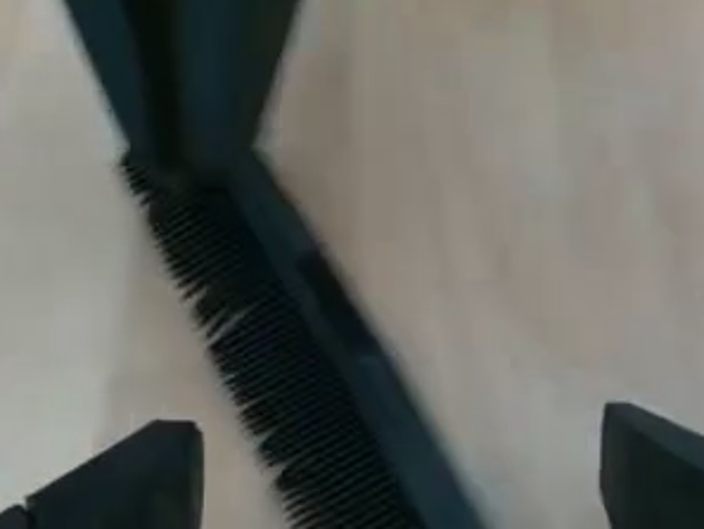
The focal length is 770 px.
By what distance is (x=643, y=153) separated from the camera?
156 mm

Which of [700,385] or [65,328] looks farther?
[65,328]

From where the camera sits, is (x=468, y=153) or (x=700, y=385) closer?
(x=700, y=385)

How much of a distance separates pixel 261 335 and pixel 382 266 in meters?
0.028

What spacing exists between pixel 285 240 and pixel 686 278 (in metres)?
0.072

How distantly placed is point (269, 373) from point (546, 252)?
0.185ft

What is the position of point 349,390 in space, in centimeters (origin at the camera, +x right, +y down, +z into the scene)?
(-0.1, 2.1, 12.7)

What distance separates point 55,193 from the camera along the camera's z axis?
17.7cm

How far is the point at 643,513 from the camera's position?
93mm

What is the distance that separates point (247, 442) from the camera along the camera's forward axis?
13.3 cm

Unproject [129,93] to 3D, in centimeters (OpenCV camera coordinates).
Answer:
(-3.2, -2.4, 10.9)

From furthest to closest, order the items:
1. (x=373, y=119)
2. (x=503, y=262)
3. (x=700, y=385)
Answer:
(x=373, y=119)
(x=503, y=262)
(x=700, y=385)

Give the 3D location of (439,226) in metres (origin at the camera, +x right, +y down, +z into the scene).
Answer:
(0.017, -0.007, 0.153)

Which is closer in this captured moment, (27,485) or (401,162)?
(27,485)

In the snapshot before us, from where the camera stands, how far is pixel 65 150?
0.184 meters

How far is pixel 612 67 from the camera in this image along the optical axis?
0.560 feet

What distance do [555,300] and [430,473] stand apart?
1.59 inches

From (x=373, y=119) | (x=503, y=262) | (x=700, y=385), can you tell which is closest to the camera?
(x=700, y=385)

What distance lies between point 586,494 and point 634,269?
0.143 ft

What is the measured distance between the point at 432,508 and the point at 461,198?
6.5 centimetres

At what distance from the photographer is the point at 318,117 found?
176mm

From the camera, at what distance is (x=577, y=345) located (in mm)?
133

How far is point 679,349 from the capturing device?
13.0 centimetres
